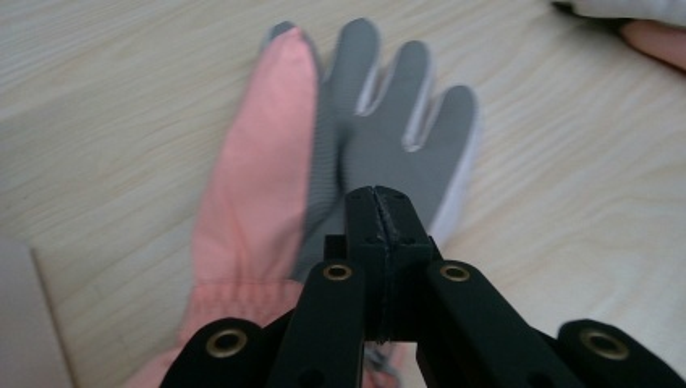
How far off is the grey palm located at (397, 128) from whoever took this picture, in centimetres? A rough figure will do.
~16 centimetres
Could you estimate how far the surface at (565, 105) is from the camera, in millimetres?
~206 millimetres
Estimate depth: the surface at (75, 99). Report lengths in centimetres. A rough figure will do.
~20 centimetres
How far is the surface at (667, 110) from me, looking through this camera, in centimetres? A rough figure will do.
~21 centimetres
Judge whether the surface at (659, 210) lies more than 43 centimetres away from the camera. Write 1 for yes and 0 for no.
0
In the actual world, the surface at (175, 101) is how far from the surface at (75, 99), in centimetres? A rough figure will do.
~6 centimetres
